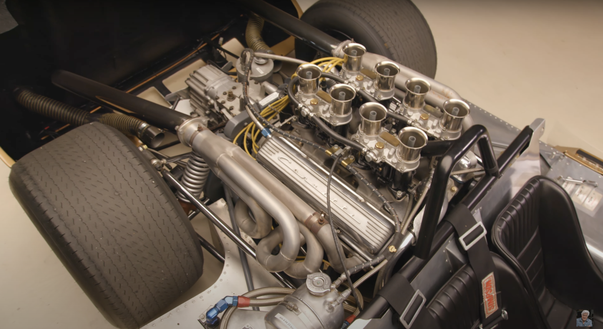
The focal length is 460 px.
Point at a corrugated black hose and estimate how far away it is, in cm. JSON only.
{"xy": [87, 118], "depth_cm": 180.3}
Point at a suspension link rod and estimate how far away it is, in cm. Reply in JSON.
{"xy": [220, 223], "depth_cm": 135.0}
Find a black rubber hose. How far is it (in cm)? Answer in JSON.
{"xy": [334, 233], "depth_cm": 113.8}
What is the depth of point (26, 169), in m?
1.205
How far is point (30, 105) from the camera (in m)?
1.764
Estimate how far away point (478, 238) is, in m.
1.194
